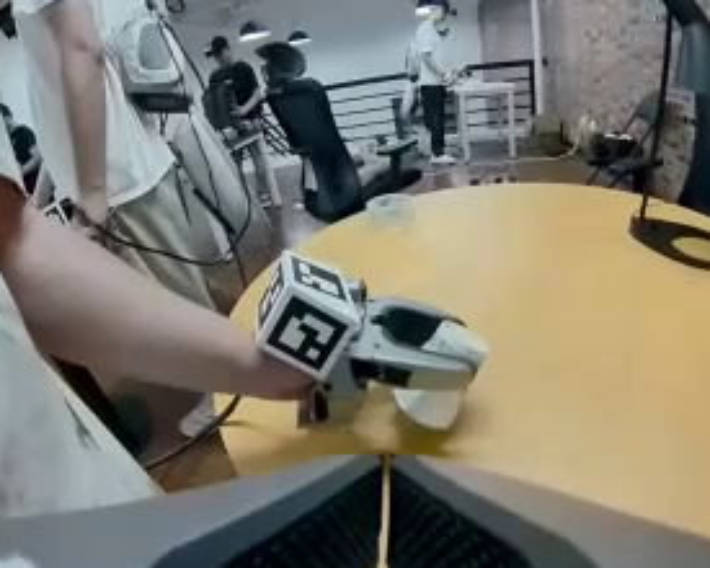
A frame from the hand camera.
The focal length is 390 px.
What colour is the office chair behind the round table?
Black
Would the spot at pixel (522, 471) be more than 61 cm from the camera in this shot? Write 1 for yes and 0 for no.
0
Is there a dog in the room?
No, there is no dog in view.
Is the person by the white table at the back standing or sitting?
The person by the white table is standing.
